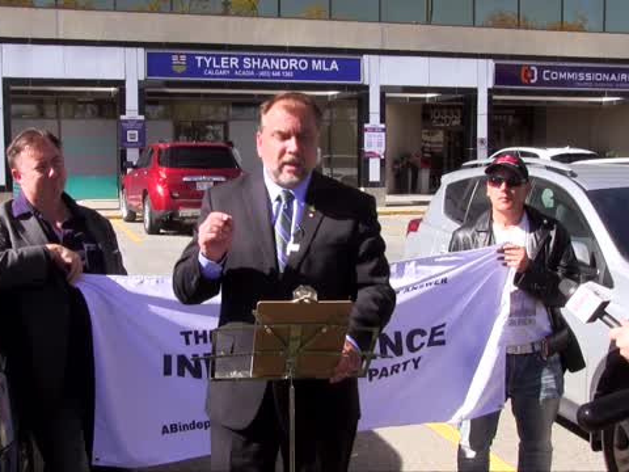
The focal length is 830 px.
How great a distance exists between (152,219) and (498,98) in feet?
52.1

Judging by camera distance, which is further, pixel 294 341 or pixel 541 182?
pixel 541 182

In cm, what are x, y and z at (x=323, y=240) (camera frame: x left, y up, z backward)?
(-3, -2, -281)

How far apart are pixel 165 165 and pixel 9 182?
8.00m

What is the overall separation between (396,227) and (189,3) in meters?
10.7

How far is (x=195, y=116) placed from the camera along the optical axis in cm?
2927

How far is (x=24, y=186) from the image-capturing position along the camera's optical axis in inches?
133

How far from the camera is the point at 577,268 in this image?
3.91m

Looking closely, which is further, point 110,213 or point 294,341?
point 110,213

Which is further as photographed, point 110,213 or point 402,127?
point 402,127

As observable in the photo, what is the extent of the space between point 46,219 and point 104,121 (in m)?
25.7

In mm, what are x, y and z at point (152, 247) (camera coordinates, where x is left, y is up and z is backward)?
(2866, -197, -14569)

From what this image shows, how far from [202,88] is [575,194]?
19.8m

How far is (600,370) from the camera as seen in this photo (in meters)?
4.63

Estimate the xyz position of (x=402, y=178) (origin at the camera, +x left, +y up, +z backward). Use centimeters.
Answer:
(-336, 217, -3154)

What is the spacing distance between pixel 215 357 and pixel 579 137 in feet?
110

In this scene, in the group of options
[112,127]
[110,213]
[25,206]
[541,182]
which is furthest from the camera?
[112,127]

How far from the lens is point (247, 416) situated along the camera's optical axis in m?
2.81

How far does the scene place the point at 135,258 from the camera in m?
13.0

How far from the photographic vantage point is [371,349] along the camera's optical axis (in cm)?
282

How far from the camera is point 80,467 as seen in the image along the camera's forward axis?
329 cm

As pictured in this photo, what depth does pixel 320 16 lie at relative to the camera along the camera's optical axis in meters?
25.9

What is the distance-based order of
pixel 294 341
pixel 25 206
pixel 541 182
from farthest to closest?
pixel 541 182 → pixel 25 206 → pixel 294 341
